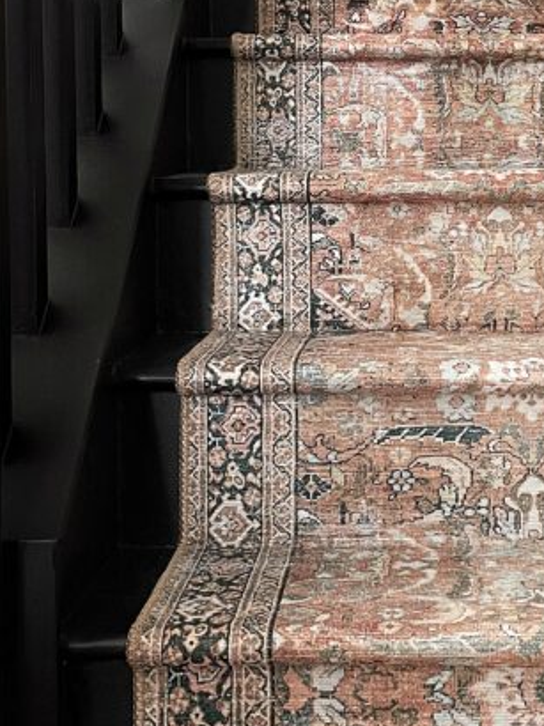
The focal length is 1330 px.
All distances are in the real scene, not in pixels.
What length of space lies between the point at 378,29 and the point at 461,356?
75 centimetres

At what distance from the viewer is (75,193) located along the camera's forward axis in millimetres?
1445

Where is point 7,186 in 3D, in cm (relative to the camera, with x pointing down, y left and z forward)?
(-15, 22, 115)

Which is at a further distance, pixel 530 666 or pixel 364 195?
pixel 364 195

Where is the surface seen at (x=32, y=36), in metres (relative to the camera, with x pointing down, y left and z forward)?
(-0.31, 0.23, 1.26)

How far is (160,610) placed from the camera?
47.0 inches

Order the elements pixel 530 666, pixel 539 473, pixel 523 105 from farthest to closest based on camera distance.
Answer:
pixel 523 105, pixel 539 473, pixel 530 666

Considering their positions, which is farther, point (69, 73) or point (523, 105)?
point (523, 105)

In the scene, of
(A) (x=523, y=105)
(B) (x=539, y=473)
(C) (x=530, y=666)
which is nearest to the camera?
(C) (x=530, y=666)

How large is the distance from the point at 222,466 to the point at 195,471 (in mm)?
27

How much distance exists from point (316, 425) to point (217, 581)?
187mm

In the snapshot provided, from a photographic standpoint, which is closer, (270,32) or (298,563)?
(298,563)

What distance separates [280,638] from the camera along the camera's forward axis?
113 cm

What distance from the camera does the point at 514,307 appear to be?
5.04 ft

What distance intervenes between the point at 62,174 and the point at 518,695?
2.32 ft

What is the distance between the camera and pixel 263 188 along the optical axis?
5.05 ft

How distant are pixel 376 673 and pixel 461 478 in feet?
0.86

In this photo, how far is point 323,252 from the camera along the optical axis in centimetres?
155

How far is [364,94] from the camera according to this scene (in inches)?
69.0

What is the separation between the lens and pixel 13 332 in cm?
132

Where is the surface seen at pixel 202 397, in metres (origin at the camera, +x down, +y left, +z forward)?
(0.03, 0.07, 1.36)

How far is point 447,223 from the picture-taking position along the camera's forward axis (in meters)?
1.54

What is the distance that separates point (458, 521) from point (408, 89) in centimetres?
65
